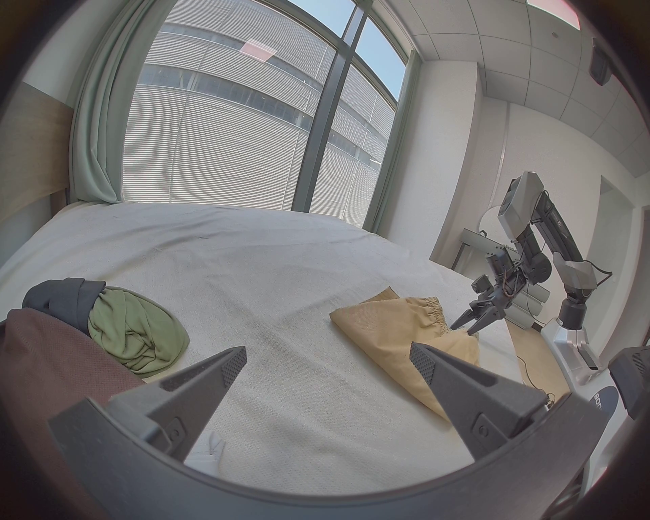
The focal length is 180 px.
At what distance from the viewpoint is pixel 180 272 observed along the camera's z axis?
10.94 inches

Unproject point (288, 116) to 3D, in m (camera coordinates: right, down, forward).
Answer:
(-0.278, -1.120, 1.113)

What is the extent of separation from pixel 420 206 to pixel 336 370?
6.836 feet

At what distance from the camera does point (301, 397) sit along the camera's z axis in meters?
0.161

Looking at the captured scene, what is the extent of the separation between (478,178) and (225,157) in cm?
293.7

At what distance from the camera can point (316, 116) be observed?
1.235 m

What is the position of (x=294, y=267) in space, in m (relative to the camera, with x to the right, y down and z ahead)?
(-0.077, 0.018, 0.441)

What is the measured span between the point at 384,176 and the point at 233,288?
6.754 feet

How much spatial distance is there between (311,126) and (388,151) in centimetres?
98.6

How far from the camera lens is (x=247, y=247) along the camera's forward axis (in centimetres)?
47.6

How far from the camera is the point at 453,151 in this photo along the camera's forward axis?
1.469m

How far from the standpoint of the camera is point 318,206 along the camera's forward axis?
166.0 centimetres

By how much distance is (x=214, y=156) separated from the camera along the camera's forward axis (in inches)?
35.41

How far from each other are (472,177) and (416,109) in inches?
47.03

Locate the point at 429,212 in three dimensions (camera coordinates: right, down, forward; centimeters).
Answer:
(118.4, -53.8, 176.4)

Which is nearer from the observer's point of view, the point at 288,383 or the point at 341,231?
the point at 288,383

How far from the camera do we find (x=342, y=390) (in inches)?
7.04

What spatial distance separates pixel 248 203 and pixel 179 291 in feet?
3.771

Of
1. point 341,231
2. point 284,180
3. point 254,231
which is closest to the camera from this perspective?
point 254,231

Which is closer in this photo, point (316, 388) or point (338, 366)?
point (316, 388)

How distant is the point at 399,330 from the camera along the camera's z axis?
0.270 m

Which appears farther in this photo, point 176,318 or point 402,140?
point 402,140

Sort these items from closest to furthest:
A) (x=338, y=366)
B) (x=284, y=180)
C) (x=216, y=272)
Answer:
(x=338, y=366), (x=216, y=272), (x=284, y=180)
